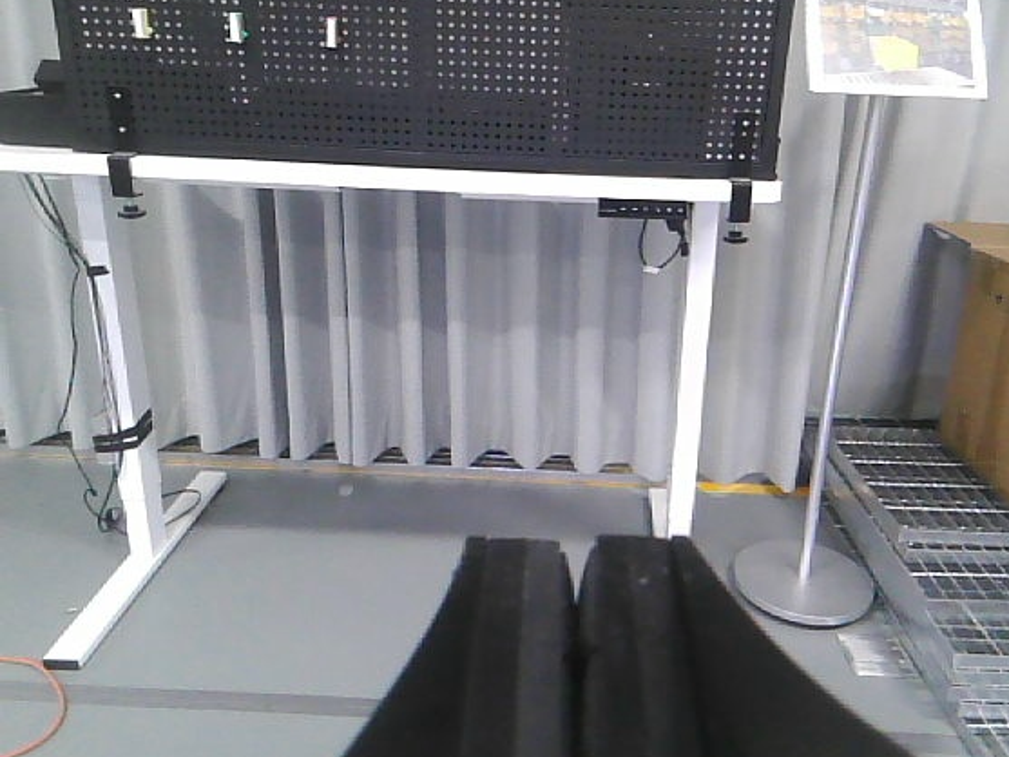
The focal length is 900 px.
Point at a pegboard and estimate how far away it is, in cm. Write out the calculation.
Pixel: (419, 51)
Opposite edges: (66, 67), (783, 67)
Size in the image = 783 - 66 = 717 px
Real size ≈ 99.3 cm
Distance = focal length * real size / size in the image = 900 * 99.3 / 717 = 124.6 cm
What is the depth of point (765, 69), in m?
1.26
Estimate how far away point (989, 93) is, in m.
2.08
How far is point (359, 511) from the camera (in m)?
2.06
